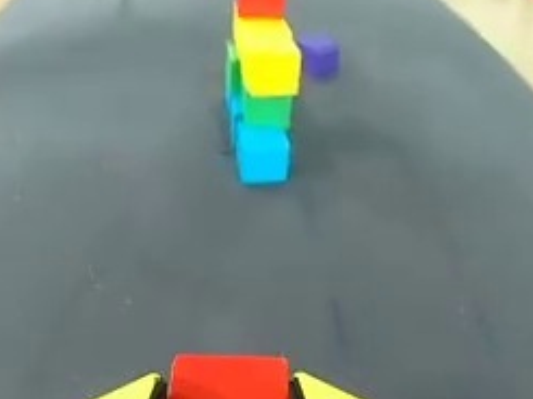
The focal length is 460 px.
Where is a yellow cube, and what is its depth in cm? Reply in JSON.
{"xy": [265, 46], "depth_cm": 25.9}
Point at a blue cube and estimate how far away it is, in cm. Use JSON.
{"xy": [261, 148], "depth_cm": 29.0}
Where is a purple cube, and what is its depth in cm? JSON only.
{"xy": [319, 50], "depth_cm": 39.1}
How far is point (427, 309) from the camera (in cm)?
23.5
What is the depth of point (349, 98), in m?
0.385
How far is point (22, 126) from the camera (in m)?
0.351
